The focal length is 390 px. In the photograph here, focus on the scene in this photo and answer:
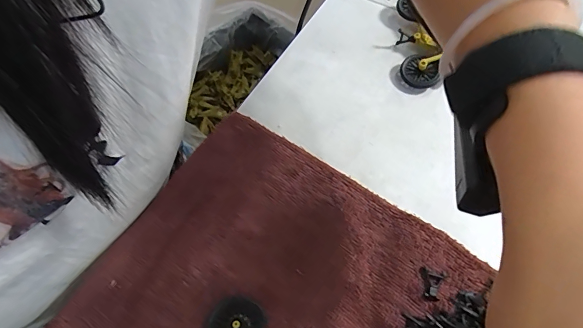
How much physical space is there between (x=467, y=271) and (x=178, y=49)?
0.806 feet

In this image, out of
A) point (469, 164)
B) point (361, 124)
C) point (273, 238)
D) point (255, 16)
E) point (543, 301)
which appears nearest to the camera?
point (543, 301)

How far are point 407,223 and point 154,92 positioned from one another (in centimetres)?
19.9

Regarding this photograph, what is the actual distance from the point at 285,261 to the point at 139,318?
0.345 ft

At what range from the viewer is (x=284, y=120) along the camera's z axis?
0.353 meters

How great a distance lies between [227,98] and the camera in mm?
1066

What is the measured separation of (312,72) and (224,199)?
0.161 meters

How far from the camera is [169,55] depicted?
224 millimetres

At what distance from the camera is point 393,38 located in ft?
1.344

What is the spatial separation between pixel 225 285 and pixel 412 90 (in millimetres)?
243

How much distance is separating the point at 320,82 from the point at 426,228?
173 mm

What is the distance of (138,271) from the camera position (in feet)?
0.908

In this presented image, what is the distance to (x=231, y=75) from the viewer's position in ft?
3.703

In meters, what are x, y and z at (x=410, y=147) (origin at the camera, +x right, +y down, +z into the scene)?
(0.103, -0.014, 0.342)

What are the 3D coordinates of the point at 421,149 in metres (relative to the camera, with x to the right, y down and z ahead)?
(0.113, -0.012, 0.341)

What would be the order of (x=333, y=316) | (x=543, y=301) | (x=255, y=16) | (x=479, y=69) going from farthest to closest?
(x=255, y=16)
(x=333, y=316)
(x=479, y=69)
(x=543, y=301)

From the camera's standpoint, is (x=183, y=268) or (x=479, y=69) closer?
(x=479, y=69)

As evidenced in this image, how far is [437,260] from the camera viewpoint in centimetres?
28.1

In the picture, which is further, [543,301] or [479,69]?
[479,69]

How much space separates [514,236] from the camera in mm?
149

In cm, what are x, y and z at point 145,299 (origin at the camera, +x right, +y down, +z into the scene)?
(-10.0, 9.3, 26.9)

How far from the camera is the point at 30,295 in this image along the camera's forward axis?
26.8 cm

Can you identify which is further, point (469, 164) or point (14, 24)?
point (469, 164)
